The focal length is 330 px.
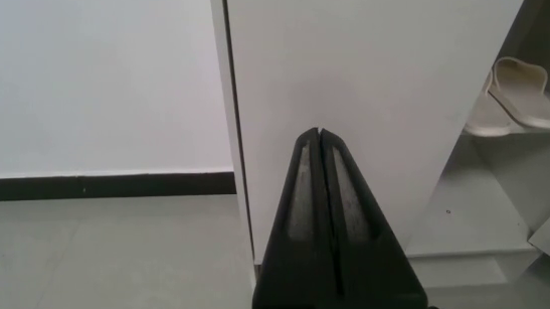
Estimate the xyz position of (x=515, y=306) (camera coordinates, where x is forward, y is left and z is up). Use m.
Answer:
(0.650, -0.492, -0.311)

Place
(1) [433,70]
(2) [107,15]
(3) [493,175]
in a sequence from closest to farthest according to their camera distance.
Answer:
(1) [433,70] < (2) [107,15] < (3) [493,175]

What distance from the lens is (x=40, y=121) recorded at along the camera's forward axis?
697 mm

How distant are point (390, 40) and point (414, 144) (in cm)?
13.7

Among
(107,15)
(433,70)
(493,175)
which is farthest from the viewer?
(493,175)

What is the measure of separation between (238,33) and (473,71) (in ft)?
0.741

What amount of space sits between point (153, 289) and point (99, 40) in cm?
48.3

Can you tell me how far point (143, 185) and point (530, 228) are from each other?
0.824m

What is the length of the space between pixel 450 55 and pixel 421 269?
53.2 cm

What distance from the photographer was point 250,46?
28.1cm

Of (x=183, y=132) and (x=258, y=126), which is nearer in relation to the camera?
(x=258, y=126)

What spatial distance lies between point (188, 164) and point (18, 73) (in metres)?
0.354

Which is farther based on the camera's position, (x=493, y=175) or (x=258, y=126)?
(x=493, y=175)

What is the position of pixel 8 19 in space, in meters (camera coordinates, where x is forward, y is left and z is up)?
(0.561, 0.434, 0.220)

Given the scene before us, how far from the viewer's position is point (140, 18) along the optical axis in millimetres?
560

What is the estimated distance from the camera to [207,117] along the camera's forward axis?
0.699m

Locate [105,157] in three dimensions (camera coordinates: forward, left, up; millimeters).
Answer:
(767, 384, -7)

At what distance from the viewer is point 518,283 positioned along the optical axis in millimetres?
681

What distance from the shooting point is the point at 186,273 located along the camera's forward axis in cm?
70.6

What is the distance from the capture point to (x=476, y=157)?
0.725 m

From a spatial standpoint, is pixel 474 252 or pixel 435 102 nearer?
pixel 435 102

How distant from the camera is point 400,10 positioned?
268 mm

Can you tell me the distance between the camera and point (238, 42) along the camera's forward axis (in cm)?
27.8
